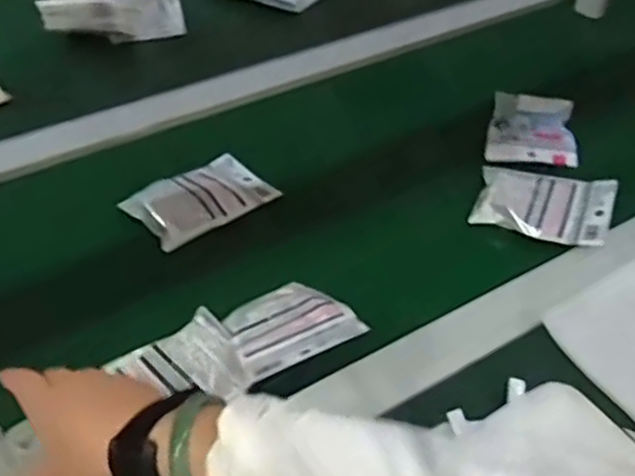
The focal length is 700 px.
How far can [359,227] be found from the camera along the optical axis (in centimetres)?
69.9

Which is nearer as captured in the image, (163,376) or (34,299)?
(163,376)

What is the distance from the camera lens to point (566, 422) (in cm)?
52.2

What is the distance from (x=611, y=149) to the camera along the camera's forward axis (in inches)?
61.18

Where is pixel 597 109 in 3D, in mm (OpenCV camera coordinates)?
(628, -288, 1511)

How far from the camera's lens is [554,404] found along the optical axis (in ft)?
1.74

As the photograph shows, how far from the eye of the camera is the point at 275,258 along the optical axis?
70.0 centimetres

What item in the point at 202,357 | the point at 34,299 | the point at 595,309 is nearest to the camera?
the point at 202,357

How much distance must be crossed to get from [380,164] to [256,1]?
42.7 cm

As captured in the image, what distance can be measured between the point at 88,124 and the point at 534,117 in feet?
1.77

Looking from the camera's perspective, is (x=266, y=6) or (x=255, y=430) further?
(x=266, y=6)

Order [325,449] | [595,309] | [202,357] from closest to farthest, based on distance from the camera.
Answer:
[325,449] < [202,357] < [595,309]

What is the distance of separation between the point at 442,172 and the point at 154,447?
1.326 feet

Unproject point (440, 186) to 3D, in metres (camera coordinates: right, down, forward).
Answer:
(0.124, -0.052, 0.696)

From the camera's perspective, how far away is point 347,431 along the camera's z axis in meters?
0.38

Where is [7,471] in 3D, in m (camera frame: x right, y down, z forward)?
(-0.213, 0.161, 0.510)

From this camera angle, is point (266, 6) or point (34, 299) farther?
point (266, 6)

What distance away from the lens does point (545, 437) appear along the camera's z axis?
516mm

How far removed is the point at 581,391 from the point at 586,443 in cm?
4.1

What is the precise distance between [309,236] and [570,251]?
25.5cm

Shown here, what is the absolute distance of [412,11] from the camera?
1286 millimetres

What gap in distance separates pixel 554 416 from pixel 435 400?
0.09 meters

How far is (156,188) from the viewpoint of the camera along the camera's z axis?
715 mm
